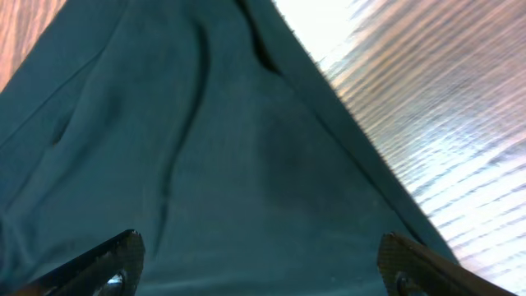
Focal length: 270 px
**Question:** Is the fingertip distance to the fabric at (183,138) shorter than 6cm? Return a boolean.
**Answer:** false

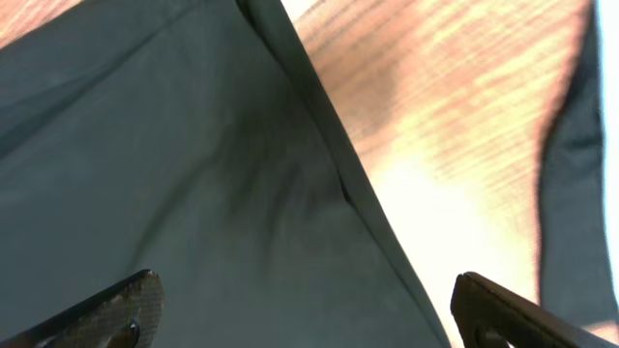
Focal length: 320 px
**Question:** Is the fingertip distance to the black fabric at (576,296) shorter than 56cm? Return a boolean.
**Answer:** true

